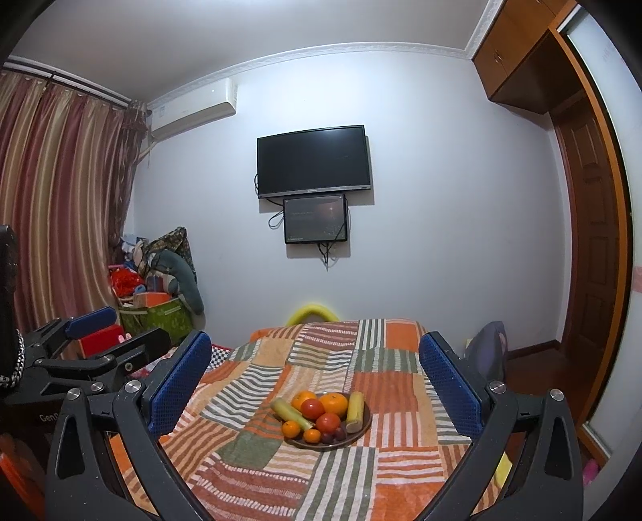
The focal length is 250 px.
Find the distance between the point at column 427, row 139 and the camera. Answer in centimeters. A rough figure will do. Somewhere near 139 cm.
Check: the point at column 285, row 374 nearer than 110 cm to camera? Yes.
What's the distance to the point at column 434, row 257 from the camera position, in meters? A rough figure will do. Roughly 1.47 m.
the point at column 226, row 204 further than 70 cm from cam Yes.
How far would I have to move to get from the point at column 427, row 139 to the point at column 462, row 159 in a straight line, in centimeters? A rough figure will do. Around 28 cm, point to point.
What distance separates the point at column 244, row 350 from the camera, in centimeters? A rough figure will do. Close to 81 cm.
